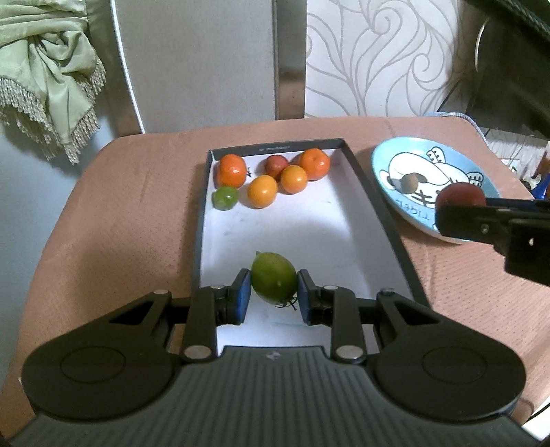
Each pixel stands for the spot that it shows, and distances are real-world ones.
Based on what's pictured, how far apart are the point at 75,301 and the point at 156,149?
282mm

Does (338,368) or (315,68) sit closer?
(338,368)

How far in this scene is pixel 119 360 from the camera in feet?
0.165

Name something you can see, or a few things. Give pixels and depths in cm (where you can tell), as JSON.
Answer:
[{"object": "dark screen", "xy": [508, 58]}, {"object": "black-rimmed white tray", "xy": [377, 219], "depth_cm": 24.3}, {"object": "plate", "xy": [388, 162], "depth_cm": 33.3}, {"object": "green fruit", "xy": [274, 281], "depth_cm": 14.6}, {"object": "salmon cloth", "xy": [120, 223], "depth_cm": 28.2}]

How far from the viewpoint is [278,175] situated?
0.306m

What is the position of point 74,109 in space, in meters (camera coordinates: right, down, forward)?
(-0.351, -0.186, 0.318)

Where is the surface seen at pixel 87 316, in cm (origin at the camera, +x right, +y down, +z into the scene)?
(-18.9, 10.2, 19.4)

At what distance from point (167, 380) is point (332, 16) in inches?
22.79

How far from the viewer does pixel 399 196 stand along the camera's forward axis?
0.296 m

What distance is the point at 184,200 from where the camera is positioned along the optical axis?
306mm

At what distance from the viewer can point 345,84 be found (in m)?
0.514

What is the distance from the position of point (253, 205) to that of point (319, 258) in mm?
91

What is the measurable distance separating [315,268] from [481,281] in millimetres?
195

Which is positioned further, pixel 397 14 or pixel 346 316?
pixel 397 14

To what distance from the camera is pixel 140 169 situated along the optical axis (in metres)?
0.359

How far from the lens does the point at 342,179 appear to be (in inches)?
12.30

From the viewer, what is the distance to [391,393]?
1.68 inches

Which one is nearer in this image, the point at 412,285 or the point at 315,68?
the point at 412,285
